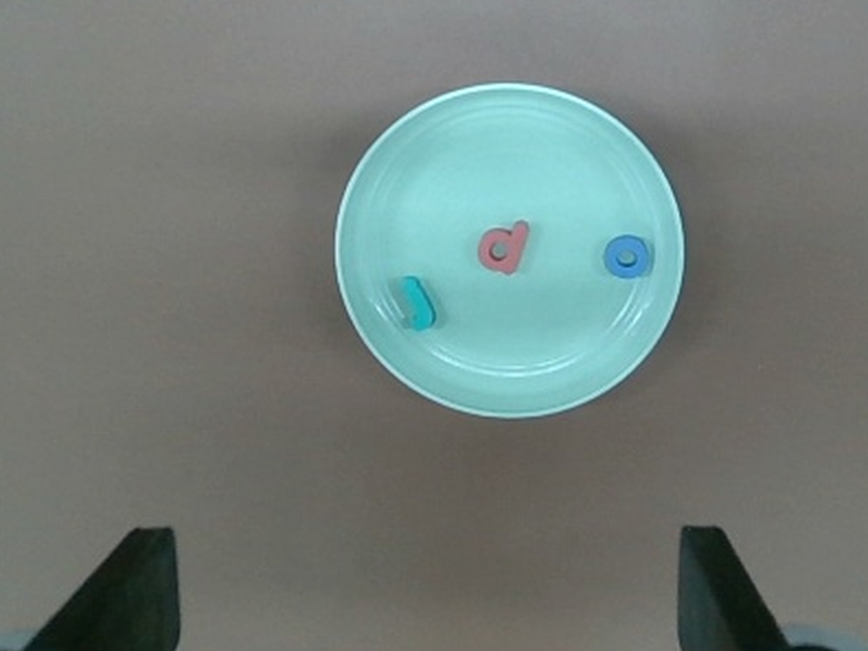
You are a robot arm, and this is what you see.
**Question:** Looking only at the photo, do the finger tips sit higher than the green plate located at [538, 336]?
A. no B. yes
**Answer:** A.

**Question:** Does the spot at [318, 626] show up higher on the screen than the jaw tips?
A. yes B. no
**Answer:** B.

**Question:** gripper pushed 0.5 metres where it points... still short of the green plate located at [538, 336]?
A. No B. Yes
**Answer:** A.

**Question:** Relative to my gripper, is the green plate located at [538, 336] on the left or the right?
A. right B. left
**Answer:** A.

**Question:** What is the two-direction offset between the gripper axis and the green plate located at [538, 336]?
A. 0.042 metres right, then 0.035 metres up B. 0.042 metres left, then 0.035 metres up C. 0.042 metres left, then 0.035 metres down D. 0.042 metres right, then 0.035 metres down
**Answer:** D.

